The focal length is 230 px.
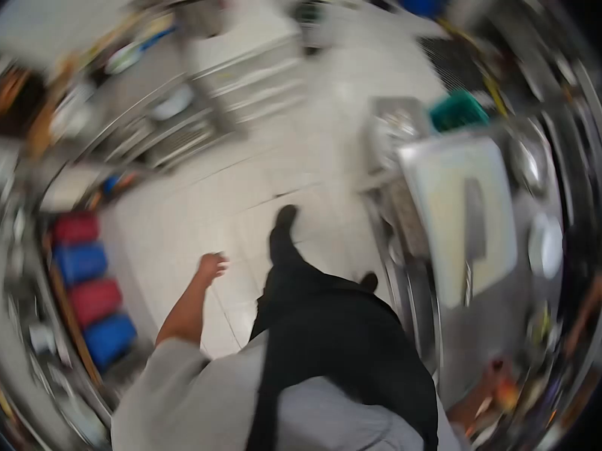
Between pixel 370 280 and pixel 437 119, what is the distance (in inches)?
38.34

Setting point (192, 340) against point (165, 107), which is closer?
point (192, 340)

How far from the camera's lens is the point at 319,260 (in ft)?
4.35

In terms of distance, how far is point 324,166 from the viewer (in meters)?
1.29

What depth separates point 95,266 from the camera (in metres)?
1.18

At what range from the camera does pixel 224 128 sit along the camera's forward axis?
1.11 m

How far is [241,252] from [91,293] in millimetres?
1226

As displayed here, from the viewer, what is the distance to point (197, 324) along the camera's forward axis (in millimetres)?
445

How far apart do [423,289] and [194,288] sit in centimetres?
81.0

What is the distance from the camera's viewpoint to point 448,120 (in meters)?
0.86

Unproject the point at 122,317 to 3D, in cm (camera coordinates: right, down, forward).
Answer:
(-146.7, 79.1, 138.0)

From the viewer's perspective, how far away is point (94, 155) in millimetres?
700

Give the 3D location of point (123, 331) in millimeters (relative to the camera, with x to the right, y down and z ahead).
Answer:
(-1459, 909, 1349)

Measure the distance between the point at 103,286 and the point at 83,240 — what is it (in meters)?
0.41

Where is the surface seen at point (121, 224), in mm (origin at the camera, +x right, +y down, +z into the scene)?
(-1310, 0, 1320)

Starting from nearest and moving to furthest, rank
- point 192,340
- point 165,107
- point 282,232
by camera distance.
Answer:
point 192,340 < point 165,107 < point 282,232

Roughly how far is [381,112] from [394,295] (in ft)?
3.20

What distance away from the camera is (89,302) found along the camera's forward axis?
1.06m

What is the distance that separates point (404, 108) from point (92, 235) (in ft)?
7.18

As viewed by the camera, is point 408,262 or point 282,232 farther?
point 282,232

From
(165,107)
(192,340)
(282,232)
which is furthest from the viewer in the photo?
(282,232)

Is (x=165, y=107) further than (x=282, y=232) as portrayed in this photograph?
No

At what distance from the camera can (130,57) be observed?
0.50m
